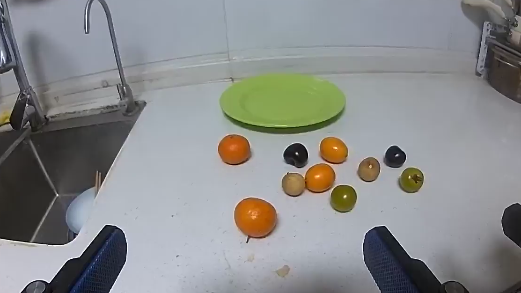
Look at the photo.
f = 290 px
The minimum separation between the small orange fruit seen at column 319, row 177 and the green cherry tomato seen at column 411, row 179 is 82 mm.
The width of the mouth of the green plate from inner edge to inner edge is 190 mm.
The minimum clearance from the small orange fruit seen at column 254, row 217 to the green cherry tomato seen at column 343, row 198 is 64 mm.
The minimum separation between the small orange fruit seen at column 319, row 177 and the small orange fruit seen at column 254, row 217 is 61 mm.
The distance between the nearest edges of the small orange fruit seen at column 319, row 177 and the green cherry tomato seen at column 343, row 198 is 16 mm.
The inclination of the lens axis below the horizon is 34 deg.
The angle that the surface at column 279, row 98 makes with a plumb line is 87 deg.
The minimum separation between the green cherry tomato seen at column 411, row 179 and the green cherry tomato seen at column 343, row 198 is 66 mm.
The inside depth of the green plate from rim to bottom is 16 mm.
